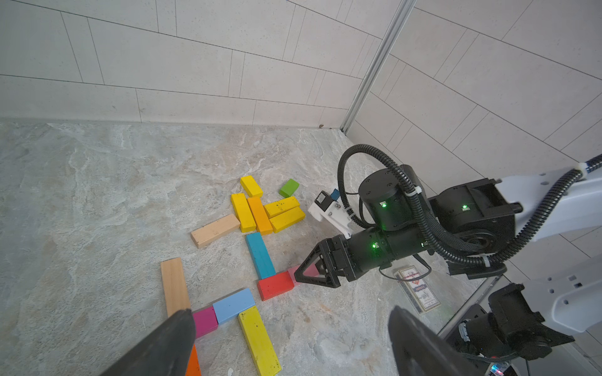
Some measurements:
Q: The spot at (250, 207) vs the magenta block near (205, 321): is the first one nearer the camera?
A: no
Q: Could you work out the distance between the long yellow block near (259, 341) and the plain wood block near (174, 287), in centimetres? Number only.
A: 14.5
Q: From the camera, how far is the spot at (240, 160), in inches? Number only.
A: 22.4
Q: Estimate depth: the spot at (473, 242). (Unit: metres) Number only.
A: 0.238
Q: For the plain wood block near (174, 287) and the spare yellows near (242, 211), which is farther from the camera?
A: spare yellows
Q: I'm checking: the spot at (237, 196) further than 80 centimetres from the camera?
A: no
